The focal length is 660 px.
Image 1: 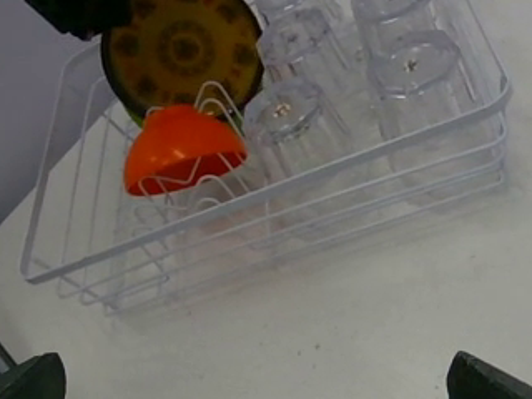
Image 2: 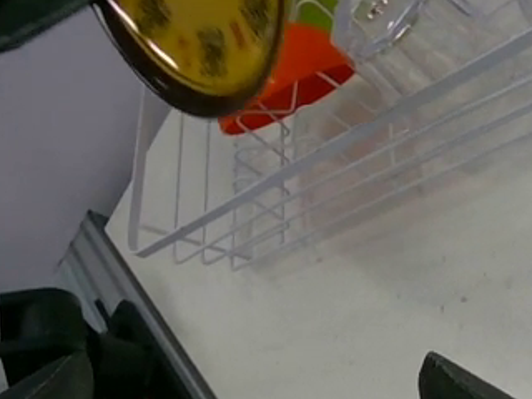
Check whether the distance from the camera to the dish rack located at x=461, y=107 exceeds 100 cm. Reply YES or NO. NO.
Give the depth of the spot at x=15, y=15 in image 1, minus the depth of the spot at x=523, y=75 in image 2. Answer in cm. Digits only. 36.5
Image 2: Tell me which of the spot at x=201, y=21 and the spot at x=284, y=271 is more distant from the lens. spot at x=284, y=271
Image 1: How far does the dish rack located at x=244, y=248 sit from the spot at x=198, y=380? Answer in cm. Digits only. 12.7
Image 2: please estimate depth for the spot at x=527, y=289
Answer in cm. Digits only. 37.2
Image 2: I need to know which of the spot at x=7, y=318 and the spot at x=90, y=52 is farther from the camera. spot at x=90, y=52
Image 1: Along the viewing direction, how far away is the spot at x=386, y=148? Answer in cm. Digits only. 43.8
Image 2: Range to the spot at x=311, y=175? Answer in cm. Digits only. 54.6
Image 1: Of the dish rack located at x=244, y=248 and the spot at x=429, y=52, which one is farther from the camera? dish rack located at x=244, y=248
